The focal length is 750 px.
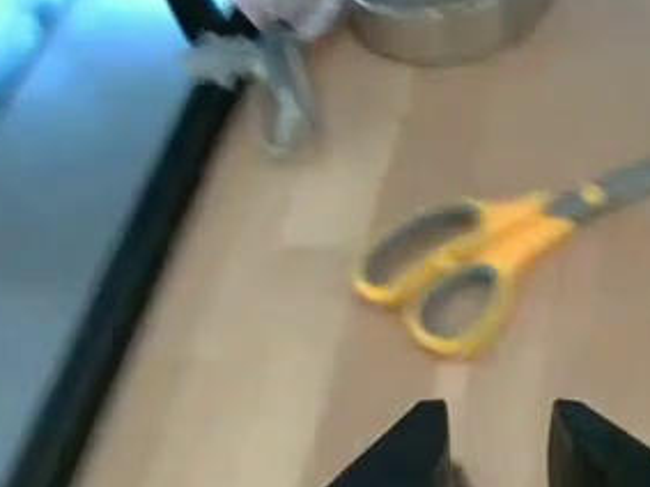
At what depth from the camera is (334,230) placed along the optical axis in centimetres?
37.5

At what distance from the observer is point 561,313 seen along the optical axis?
314mm

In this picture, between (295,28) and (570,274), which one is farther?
(295,28)

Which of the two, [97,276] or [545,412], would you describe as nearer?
[545,412]

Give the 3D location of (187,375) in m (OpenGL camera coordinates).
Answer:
(-0.062, -0.061, -0.349)

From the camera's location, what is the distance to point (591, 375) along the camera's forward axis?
0.963 feet

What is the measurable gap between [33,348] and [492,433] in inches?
9.35

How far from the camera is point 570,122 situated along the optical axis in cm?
37.4

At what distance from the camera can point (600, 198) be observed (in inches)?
13.24

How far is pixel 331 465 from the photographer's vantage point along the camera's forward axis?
304mm

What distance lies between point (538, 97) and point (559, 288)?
118 millimetres

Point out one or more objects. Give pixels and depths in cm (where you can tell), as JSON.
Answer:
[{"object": "yellow-handled scissors", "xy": [481, 260], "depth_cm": 33.0}, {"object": "tiny black clip", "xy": [462, 485]}]

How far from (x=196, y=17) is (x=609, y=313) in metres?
0.337

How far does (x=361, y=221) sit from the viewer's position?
374mm

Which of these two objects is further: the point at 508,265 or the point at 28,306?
the point at 28,306

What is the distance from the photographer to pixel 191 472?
32.1cm

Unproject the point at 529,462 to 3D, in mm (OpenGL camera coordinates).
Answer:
(81, -87, -280)

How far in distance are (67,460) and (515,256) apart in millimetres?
214
